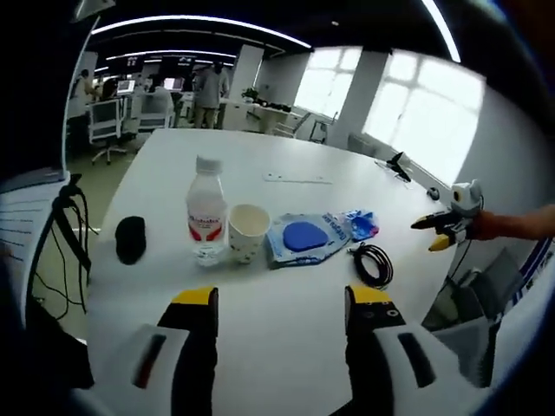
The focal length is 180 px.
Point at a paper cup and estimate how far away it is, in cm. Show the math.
Position in the image: (249, 220)
Opposite edges: (249, 204), (249, 262)
Size in the image = 262 - 204 = 58 px
Actual size ≈ 9.5 cm
Depth = focal length · actual size / size in the image = 180 · 9.5 / 58 = 29.5 cm
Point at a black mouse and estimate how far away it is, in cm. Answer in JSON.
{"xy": [130, 231], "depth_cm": 23.7}
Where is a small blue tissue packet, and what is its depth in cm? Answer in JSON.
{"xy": [301, 238], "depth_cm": 37.4}
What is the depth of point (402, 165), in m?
1.568
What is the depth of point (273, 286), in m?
0.279
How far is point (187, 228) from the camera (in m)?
0.323
